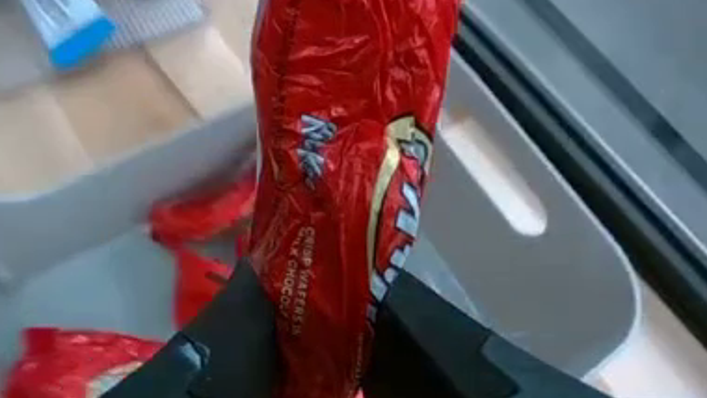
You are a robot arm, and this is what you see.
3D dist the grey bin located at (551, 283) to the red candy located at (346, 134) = 162 mm
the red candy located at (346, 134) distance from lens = 78 mm
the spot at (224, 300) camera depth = 85 mm
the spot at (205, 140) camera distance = 219 mm
